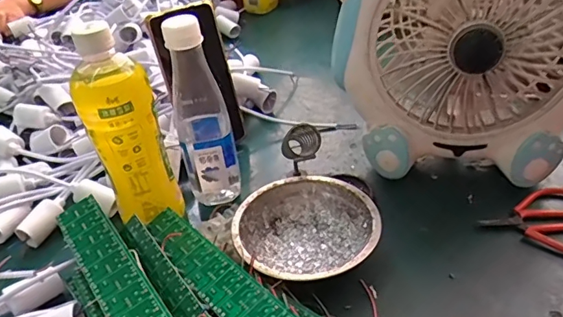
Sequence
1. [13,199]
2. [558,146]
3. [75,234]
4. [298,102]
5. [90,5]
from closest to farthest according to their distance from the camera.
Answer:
[75,234]
[558,146]
[13,199]
[298,102]
[90,5]

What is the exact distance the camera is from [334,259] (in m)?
0.423

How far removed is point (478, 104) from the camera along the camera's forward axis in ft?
1.516

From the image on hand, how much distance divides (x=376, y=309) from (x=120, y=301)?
0.201 m

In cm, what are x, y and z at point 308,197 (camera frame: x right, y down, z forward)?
(2.6, 3.9, 46.8)

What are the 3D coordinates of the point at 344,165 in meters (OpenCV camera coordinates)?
(0.072, 0.008, 0.540)

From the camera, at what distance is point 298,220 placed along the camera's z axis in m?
0.466

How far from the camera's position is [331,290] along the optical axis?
39.6 centimetres

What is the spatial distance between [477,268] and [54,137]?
18.99 inches

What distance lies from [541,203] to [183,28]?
375mm

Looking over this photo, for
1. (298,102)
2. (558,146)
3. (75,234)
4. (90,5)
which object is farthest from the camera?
(90,5)

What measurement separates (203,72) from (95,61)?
92mm

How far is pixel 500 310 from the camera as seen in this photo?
1.222 feet

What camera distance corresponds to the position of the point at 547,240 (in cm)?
41.9

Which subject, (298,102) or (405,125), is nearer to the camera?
(405,125)

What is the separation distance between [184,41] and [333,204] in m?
0.204

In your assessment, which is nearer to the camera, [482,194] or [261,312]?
[261,312]

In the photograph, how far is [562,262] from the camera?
1.329ft

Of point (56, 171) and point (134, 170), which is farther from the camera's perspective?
point (56, 171)

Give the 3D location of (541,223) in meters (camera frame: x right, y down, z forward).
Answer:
(0.237, 0.060, 0.433)

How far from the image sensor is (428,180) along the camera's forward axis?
50.7 centimetres

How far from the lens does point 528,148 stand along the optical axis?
452 mm

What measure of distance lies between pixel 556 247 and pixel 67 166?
1.656 feet
